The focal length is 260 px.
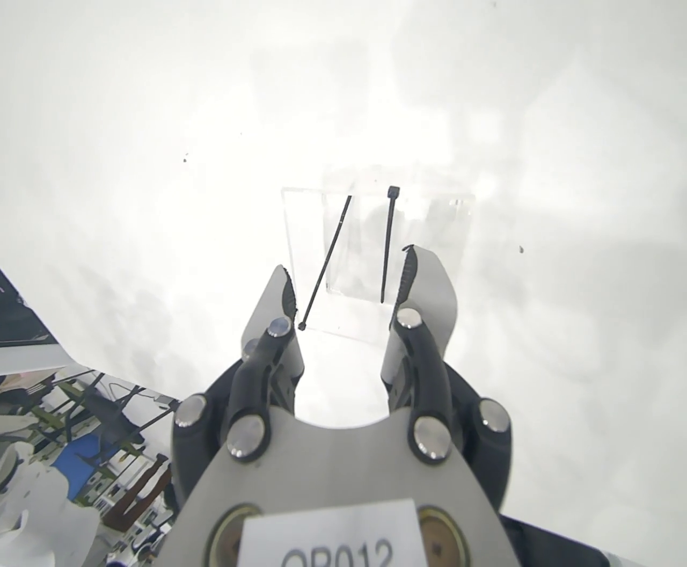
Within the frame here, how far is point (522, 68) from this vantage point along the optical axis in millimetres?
106

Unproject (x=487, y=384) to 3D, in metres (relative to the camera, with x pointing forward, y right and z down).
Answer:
(0.185, 0.106, 0.087)

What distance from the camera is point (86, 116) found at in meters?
0.198

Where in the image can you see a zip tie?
[388, 244]

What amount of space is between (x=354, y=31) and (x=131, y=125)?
18.9 cm

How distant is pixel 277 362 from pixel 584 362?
189 mm

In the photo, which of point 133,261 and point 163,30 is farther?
point 133,261

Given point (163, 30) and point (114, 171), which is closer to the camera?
point (163, 30)

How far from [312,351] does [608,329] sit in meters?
0.215

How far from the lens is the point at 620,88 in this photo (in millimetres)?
99

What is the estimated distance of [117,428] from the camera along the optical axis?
6.461 ft

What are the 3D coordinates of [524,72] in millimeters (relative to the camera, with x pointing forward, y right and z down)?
(106, 77, -87)

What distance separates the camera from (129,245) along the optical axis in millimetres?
263

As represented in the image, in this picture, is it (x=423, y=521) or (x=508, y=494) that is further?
(x=508, y=494)

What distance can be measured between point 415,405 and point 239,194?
18.4cm

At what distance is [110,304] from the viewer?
0.343 metres

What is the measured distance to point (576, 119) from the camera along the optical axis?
0.353ft

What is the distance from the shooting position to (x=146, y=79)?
6.49 inches
